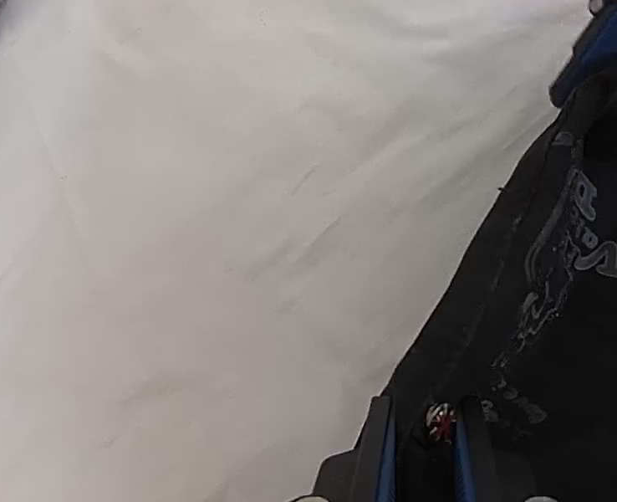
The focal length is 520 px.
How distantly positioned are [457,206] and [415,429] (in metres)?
0.114

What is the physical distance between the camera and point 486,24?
9.66 inches

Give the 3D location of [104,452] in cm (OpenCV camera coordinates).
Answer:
(-9.0, 8.2, 19.2)

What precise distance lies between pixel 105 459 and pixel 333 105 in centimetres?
19.2

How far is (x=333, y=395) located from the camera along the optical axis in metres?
0.175

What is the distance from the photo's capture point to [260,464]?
0.171 metres

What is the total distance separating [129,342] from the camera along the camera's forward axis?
213 millimetres

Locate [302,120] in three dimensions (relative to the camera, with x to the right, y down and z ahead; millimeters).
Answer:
(-4, -64, 244)

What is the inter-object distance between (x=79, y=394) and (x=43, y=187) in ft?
0.462

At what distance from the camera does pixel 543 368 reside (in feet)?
0.519

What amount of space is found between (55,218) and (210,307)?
0.128m

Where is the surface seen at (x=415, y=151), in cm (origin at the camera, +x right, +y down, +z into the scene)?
(4.6, -4.4, 21.6)

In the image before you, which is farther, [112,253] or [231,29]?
[231,29]

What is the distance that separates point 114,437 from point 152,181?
0.127m

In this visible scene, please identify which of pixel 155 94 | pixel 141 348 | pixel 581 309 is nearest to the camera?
pixel 581 309

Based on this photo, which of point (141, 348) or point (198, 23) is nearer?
point (141, 348)

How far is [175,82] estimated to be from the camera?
292 mm

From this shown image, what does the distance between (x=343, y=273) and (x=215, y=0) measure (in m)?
0.243

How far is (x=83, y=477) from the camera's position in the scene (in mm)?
189

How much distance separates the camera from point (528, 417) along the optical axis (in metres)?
0.151

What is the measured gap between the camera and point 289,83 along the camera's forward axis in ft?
0.854

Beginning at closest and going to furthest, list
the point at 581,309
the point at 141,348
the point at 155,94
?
the point at 581,309, the point at 141,348, the point at 155,94
